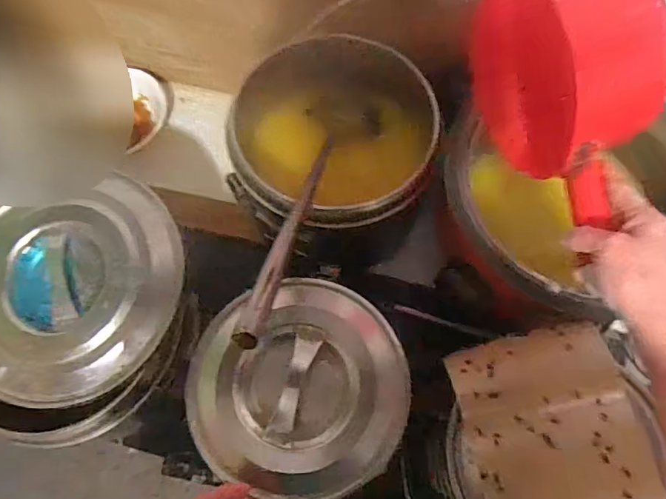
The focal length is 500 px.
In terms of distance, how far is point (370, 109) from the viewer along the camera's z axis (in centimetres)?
68.2

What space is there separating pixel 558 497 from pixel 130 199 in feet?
1.731

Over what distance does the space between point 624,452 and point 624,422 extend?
0.089 ft

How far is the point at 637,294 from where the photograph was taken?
0.352 m

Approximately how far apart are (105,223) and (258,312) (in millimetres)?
244

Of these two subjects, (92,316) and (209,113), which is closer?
(92,316)

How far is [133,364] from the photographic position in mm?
536

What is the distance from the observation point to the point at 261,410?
49.4cm

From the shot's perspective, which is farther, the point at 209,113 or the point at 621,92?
the point at 209,113

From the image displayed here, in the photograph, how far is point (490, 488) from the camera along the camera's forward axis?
1.527 ft

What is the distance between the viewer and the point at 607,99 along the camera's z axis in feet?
1.475

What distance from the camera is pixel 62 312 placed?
544 mm

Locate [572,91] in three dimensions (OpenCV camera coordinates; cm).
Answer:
(22.6, -15.0, 47.4)

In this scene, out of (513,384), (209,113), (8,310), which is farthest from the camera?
(209,113)

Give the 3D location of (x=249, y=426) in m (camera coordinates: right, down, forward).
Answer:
(-0.081, 0.172, 0.489)

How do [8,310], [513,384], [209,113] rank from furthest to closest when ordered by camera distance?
[209,113] > [8,310] > [513,384]

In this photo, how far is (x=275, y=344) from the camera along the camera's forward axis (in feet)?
1.664

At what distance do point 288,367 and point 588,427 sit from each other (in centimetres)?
29.3

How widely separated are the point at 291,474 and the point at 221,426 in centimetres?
8.2

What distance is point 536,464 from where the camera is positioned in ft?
1.543

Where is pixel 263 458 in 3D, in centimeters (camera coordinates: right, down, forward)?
(-6.6, 19.9, 48.1)

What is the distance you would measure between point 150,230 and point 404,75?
372mm

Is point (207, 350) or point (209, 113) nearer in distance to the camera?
point (207, 350)
